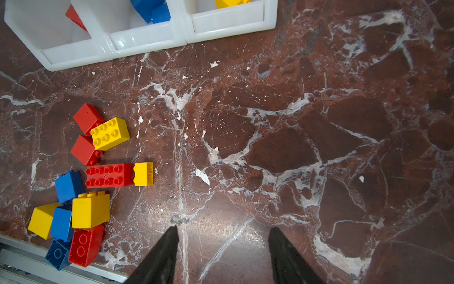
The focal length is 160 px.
1. If a robot misplaced the blue brick at x=57, y=255 onto the small yellow brick at x=142, y=168's location, which direction in the image fixes it, right or left?
a) left
b) right
a)
2. Would a right-to-left scan of this photo reach the small yellow brick at x=142, y=168 before the blue brick at x=57, y=255?
a) yes
b) no
a)
3. Does the right half of the photo contain more or less of the small yellow lego at x=111, y=133 than the left half?
a) less
b) more
a)
